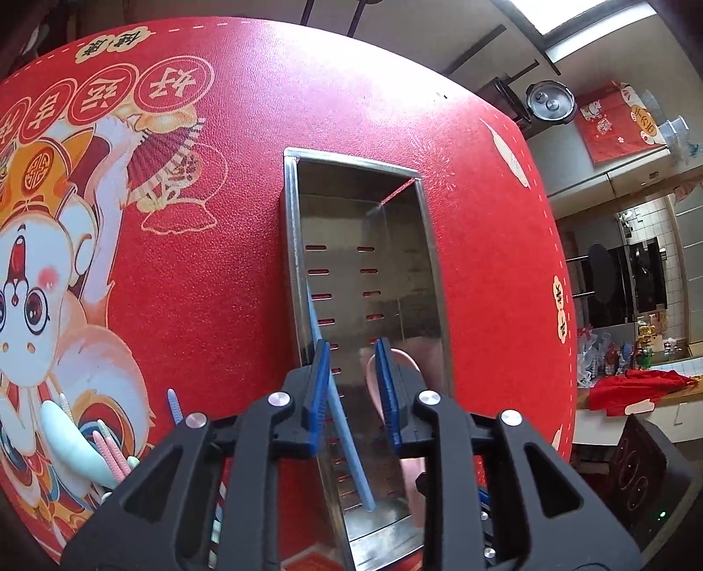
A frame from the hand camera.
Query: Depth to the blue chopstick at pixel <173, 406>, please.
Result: Close to 11.6 cm.
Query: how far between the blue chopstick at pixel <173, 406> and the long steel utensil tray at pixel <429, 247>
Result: Roughly 18.3 cm in a straight line.
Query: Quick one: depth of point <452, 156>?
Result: The depth is 27.6 cm.
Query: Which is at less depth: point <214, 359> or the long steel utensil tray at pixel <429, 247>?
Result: Point <214, 359> is closest.
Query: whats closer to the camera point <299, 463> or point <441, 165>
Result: Point <299, 463> is closer to the camera.
